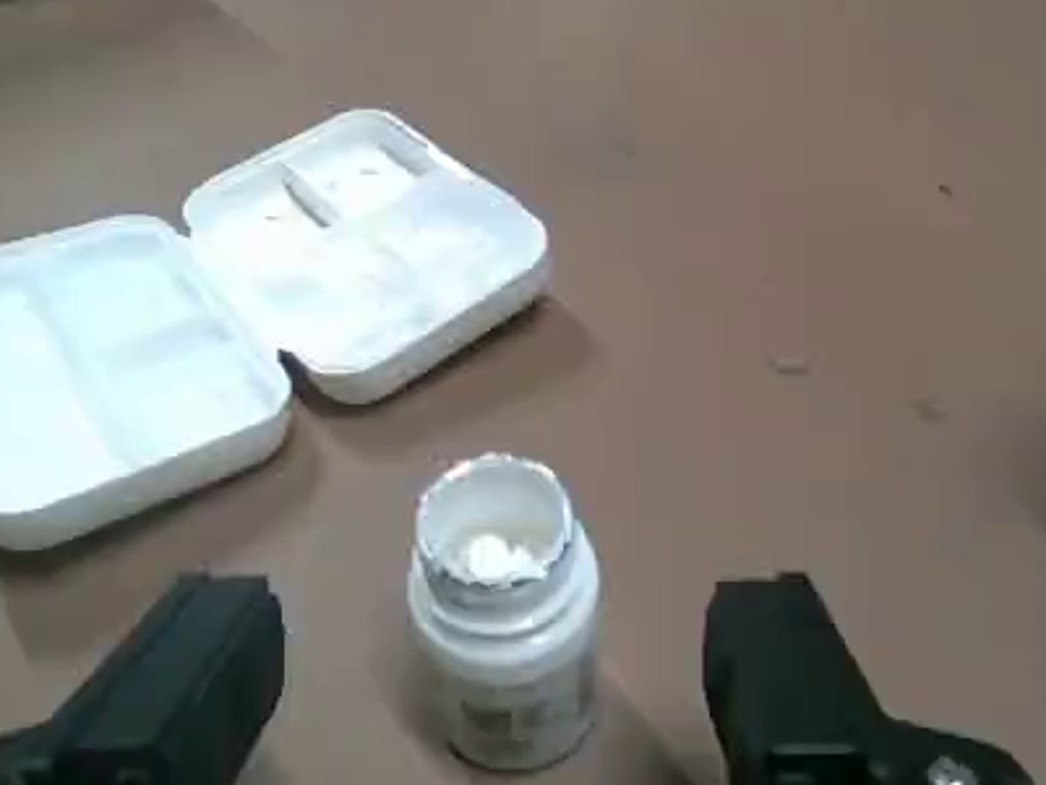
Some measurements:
the bottle @ (504, 575) how wide
I need it in centimeters. Just the number.
=> 3.0
depth of the bottle @ (504, 575)
I need it in centimeters. Just the number.
=> 15.5
